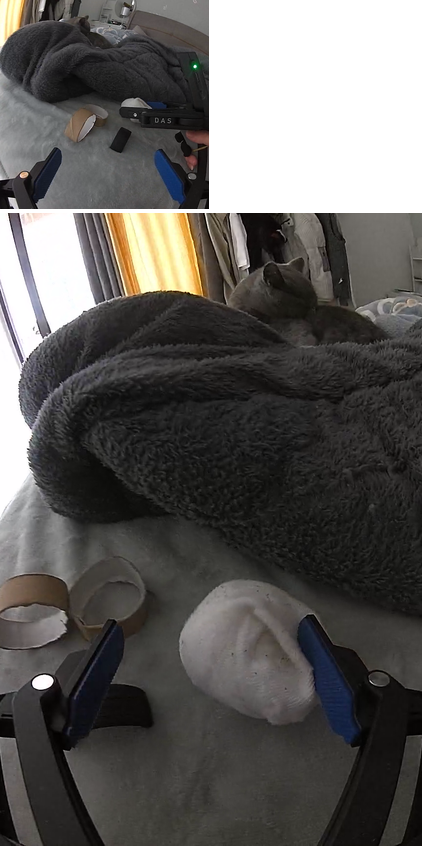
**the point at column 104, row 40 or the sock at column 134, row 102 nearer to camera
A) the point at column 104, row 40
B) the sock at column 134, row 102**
B

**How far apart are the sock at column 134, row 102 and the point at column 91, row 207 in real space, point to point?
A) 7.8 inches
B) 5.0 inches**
A

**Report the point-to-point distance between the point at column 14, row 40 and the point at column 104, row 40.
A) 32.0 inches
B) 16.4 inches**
B

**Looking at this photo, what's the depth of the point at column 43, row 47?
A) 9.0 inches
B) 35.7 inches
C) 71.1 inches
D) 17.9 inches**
A

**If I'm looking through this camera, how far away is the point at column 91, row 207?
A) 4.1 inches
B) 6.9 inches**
A

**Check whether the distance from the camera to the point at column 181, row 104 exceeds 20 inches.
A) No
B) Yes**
A

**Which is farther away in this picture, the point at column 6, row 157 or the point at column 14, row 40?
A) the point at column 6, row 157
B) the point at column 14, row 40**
B

